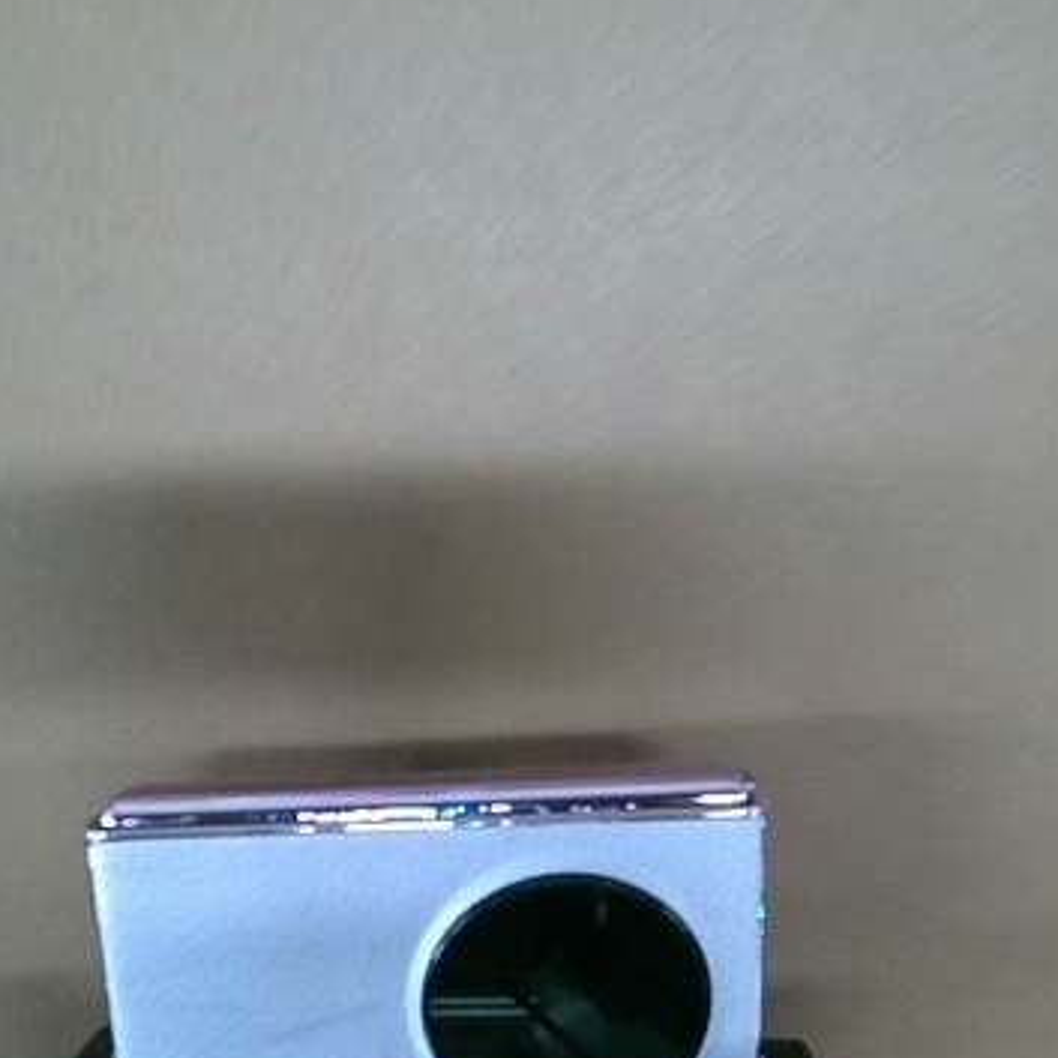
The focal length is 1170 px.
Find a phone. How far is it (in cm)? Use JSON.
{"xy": [439, 1020], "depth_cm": 12.7}
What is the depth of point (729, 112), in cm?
14.8
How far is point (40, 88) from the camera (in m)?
0.14
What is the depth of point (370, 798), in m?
0.13
